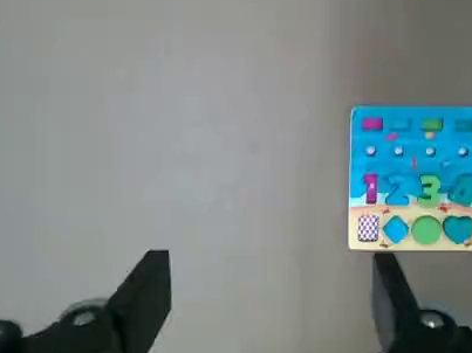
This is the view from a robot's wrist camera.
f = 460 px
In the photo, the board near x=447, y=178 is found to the right of the gripper.
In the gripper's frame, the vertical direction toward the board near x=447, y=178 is down.
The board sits 545 millimetres from the camera.
